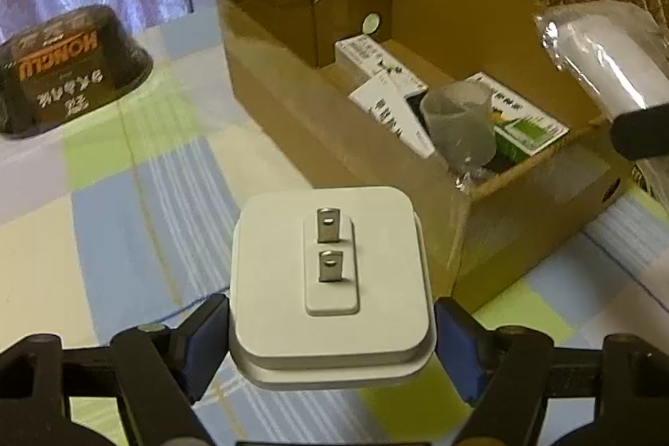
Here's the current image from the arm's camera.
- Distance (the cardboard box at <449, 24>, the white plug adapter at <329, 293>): 42.3 cm
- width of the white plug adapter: 5.5 cm
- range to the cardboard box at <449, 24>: 49.1 cm
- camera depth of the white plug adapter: 13.4 cm
